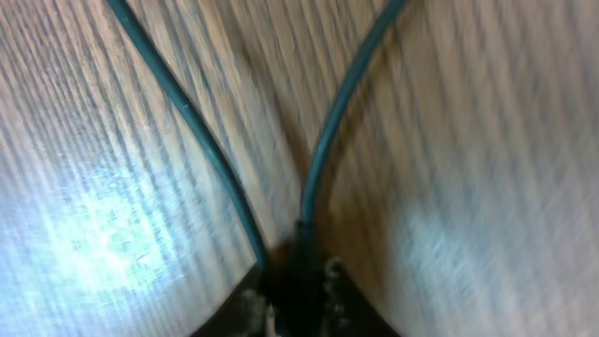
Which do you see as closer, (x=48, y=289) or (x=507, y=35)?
(x=507, y=35)

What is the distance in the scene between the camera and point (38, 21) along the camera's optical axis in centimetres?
8.9

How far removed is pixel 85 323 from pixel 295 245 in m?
0.08

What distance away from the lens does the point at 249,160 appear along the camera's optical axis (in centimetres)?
9.2

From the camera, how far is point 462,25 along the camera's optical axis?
0.270 feet

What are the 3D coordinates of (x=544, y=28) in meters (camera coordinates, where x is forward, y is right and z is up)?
(0.081, 0.066, 0.038)

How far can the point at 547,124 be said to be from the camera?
85mm

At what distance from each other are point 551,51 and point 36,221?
0.16 meters

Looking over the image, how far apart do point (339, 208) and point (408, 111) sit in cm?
3.5

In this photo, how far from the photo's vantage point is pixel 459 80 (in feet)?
0.28

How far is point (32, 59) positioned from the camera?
91mm

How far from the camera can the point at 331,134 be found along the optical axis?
8.7 cm

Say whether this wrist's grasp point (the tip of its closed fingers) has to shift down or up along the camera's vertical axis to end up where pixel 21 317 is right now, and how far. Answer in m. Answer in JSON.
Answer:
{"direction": "down", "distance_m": 0.018}

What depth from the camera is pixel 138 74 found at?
0.09 metres

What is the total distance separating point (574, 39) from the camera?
3.19 inches

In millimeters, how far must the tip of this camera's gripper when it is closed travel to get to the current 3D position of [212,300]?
30

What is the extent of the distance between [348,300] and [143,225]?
0.07 m

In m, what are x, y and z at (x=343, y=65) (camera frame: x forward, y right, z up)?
(0.086, 0.012, 0.029)

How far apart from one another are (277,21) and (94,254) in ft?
0.31

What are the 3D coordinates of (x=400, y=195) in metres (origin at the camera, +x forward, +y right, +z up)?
(0.091, 0.030, -0.008)

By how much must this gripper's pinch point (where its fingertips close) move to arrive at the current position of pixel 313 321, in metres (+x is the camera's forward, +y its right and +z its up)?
(-0.001, 0.005, -0.014)

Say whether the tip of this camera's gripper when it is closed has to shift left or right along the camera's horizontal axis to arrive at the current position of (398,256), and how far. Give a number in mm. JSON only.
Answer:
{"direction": "right", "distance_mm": 31}

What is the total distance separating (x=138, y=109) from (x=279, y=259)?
0.06 m
